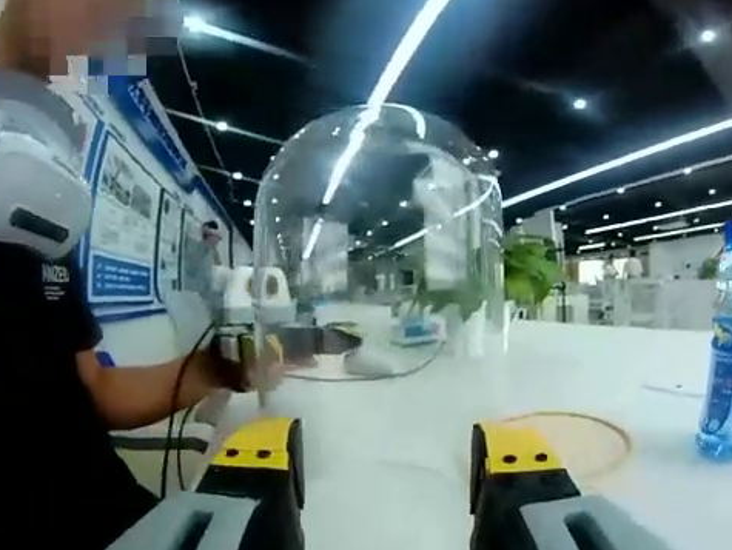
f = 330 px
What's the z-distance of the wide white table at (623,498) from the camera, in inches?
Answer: roughly 5.5 in
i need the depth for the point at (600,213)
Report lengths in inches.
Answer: roughly 178.7 in
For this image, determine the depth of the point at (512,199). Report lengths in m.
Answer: roughly 4.668 m
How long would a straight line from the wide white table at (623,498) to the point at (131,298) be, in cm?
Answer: roughly 278.4 cm
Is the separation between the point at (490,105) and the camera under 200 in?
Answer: yes
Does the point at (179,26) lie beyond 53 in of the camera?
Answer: yes
